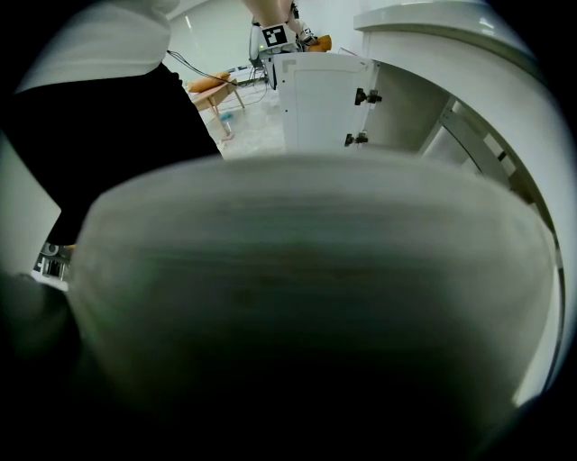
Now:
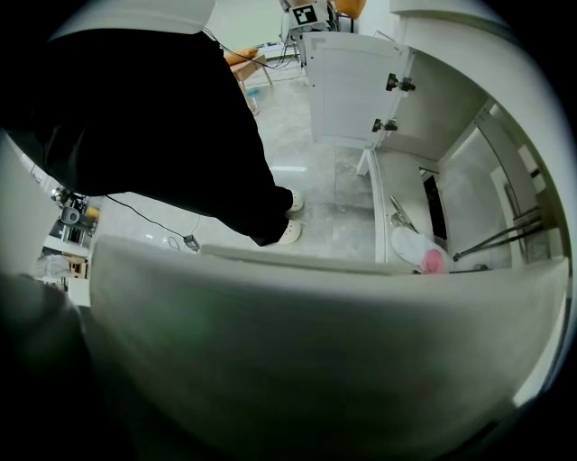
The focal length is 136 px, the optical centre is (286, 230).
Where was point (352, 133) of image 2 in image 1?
[325, 150]
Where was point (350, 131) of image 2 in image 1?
[323, 147]
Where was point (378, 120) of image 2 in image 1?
[349, 134]
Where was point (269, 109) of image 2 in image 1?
[242, 132]
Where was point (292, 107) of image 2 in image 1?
[265, 129]
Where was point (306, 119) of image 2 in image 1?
[279, 139]
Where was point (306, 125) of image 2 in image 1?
[280, 145]
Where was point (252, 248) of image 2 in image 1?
hidden
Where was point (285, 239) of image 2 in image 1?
hidden
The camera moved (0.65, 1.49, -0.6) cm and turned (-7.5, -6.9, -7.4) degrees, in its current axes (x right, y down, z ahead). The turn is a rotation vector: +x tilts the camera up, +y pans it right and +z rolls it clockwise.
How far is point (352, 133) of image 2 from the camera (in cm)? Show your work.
Same point in image 1: (325, 150)
Lens distortion: too large to triangulate
Estimated depth ≈ 46.8 cm
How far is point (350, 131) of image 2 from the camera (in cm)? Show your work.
Same point in image 1: (323, 147)
Lens distortion: too large to triangulate
Estimated depth ≈ 45.8 cm
